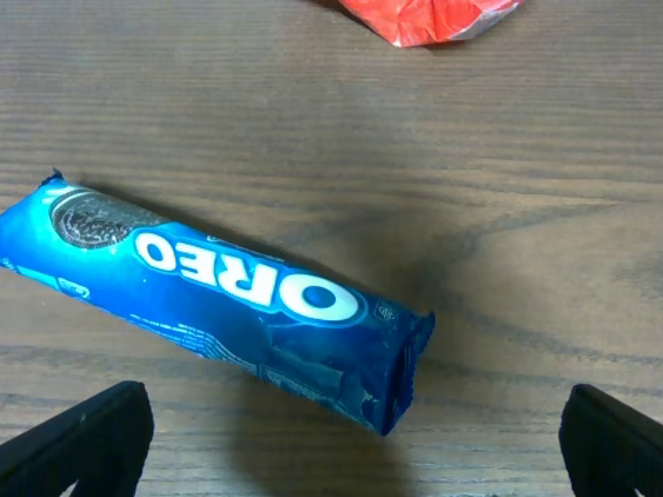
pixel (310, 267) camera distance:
20.8 centimetres.
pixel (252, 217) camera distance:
21.8 centimetres.
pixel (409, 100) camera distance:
23.6 centimetres.
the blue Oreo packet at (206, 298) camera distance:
16.6 centimetres.
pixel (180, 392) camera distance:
19.2 centimetres.
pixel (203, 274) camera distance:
16.6 centimetres.
